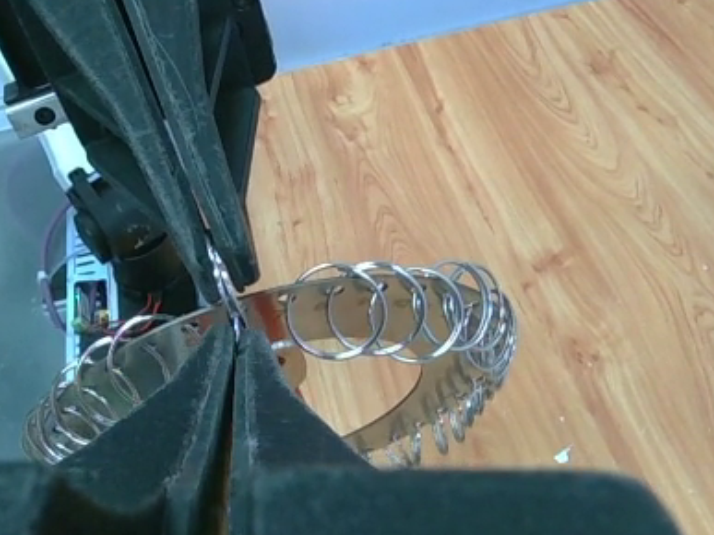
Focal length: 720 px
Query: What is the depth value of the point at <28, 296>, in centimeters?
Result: 62.8 cm
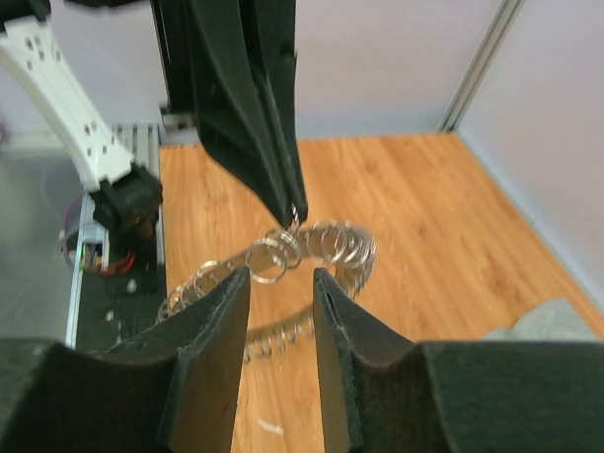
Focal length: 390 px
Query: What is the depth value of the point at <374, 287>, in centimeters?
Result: 62.7 cm
